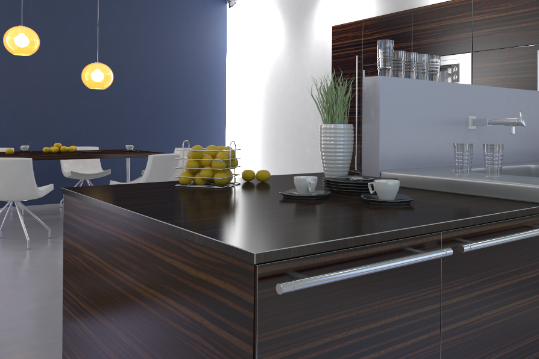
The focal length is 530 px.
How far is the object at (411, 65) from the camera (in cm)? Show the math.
Edge pixels: (411, 52), (410, 78)
Actual span: about 11.9 cm
Span in the image = sqrt((411 - 410)^2 + (78 - 52)^2) = 26 px
Depth = focal length * actual span / span in the image = 530 * 11.9 / 26 = 242.6 cm
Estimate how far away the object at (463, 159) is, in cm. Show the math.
Edge pixels: (463, 143), (463, 175)
Actual span: about 11.9 cm
Span in the image = 175 - 143 = 32 px
Depth = focal length * actual span / span in the image = 530 * 11.9 / 32 = 197.1 cm
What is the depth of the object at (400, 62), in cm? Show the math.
Edge pixels: (399, 50), (397, 77)
Actual span: about 11.8 cm
Span in the image = sqrt((399 - 397)^2 + (77 - 50)^2) = 27 px
Depth = focal length * actual span / span in the image = 530 * 11.8 / 27 = 231.6 cm
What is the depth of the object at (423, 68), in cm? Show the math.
Edge pixels: (423, 53), (422, 79)
Actual span: about 11.9 cm
Span in the image = sqrt((423 - 422)^2 + (79 - 53)^2) = 26 px
Depth = focal length * actual span / span in the image = 530 * 11.9 / 26 = 242.6 cm
